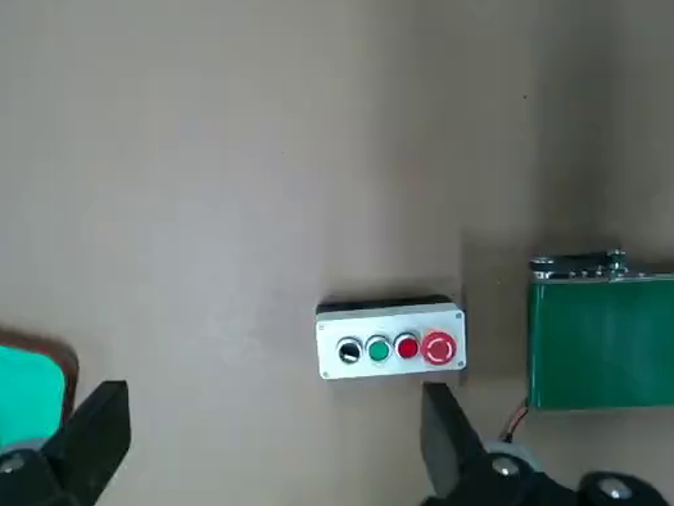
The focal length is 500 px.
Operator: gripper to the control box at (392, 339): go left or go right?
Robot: Right
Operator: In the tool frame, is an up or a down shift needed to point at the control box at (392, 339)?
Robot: Down
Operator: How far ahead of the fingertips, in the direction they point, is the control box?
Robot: Around 0.404 meters
